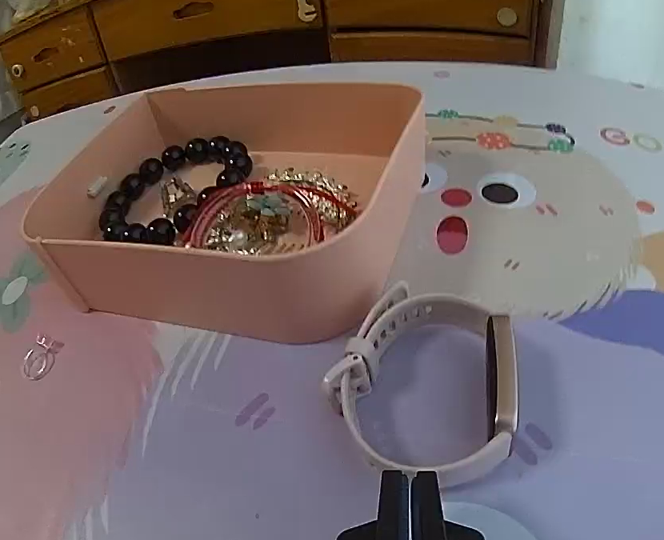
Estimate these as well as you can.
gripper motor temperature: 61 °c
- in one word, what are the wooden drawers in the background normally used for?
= storage
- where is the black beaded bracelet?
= in the pink box
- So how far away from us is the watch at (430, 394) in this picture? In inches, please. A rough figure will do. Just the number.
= 6
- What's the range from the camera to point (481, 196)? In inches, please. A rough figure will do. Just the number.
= 9
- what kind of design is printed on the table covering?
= it has a cartoon print with a face and colorful patches.
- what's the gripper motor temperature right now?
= 61 °c
